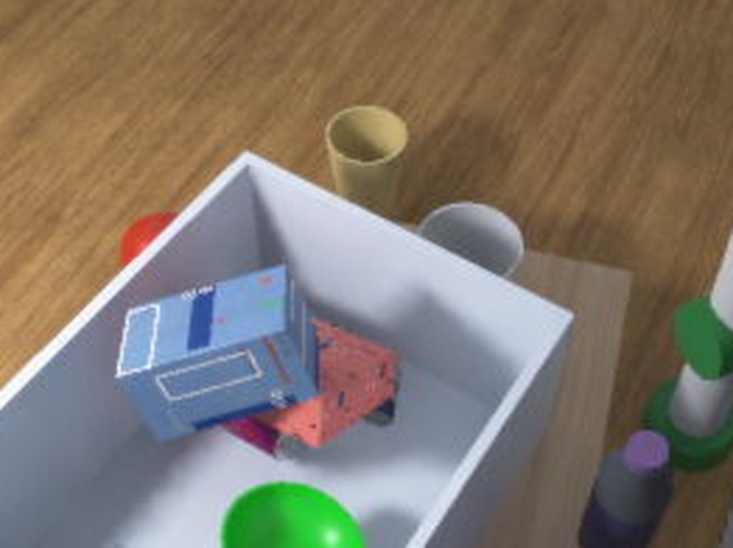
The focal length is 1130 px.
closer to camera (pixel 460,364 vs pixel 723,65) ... pixel 460,364
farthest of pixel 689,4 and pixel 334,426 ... pixel 689,4
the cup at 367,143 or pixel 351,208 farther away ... the cup at 367,143
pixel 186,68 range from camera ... 48.8 in
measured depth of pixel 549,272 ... 42.1 in
